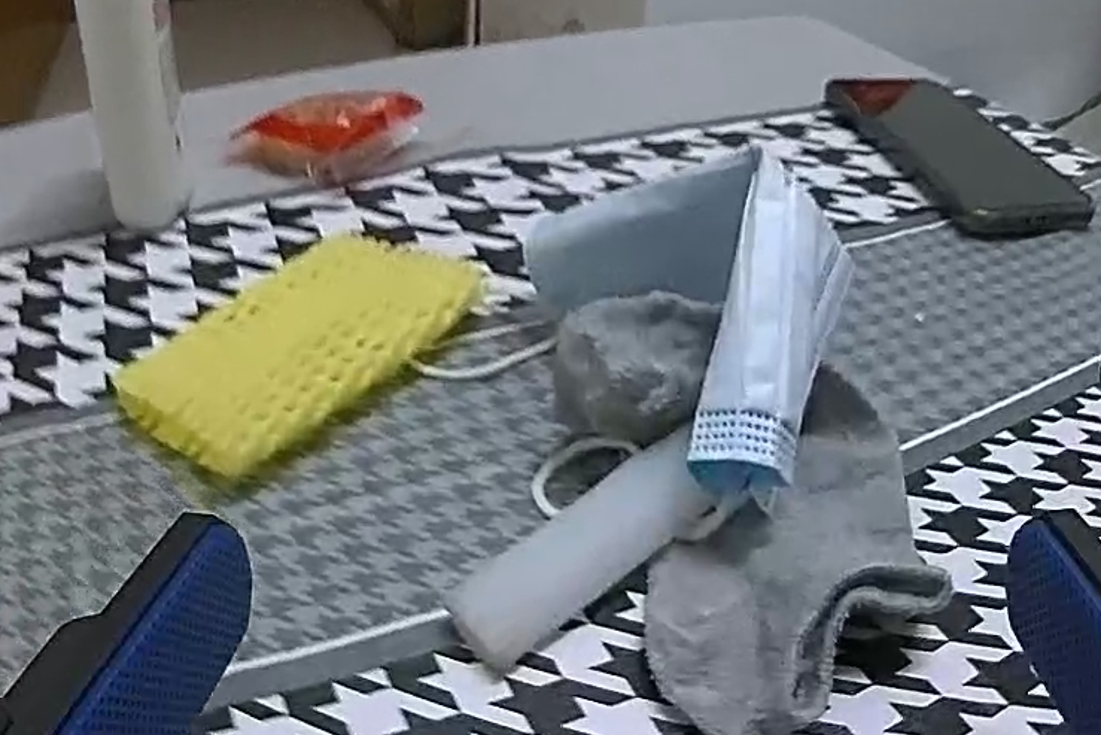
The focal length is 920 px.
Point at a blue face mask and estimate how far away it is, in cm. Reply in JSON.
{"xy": [779, 266], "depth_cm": 22.4}
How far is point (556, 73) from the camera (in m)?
0.52
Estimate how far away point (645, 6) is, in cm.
143.6
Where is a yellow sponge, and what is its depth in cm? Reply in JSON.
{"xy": [291, 354], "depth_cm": 25.9}
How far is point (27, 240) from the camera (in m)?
0.34
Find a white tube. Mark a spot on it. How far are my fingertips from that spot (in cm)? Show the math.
Where the fingertips would meet: at (623, 489), depth ≈ 13.1 cm
White tube: at (531, 589), depth ≈ 19.6 cm
Forward = object depth − fingertip depth = 19.6 − 13.1 = 6.5 cm
Right of the fingertips ≈ -2.1 cm
Down from the fingertips ≈ 4.1 cm
Total distance = √(forward² + right² + down²) = √(6.5² + (-2.1)² + 4.1²) = 8.0 cm
